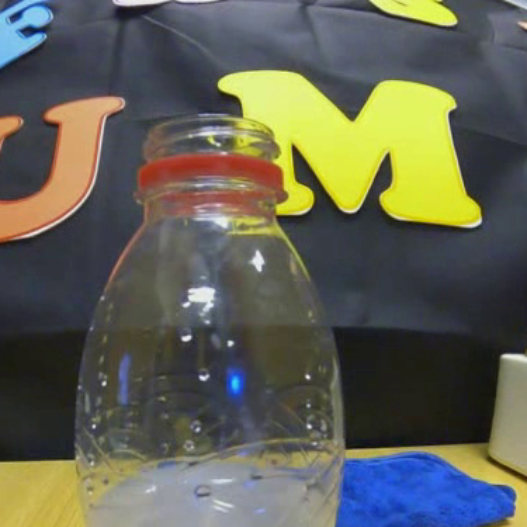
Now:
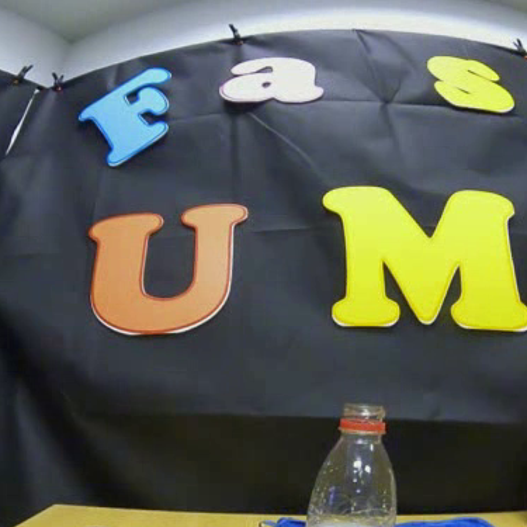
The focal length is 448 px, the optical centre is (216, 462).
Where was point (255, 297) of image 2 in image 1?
[125, 189]
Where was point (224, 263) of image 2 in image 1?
[89, 155]
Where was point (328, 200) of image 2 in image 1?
[224, 83]
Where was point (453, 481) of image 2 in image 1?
[385, 403]
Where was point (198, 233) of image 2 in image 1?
[62, 129]
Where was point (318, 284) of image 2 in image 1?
hidden
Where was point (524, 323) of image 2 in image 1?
[473, 219]
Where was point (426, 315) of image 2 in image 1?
[348, 203]
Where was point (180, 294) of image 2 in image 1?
[34, 194]
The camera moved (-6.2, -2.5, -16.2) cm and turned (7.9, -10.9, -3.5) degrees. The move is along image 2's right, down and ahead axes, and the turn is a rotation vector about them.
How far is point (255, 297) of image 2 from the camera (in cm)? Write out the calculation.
In image 1: (125, 189)
Lens distortion: too large to triangulate
Estimated depth ~ 67.8 cm
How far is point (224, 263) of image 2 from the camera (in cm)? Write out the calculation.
In image 1: (89, 155)
Lens distortion: too large to triangulate
Estimated depth ~ 68.6 cm
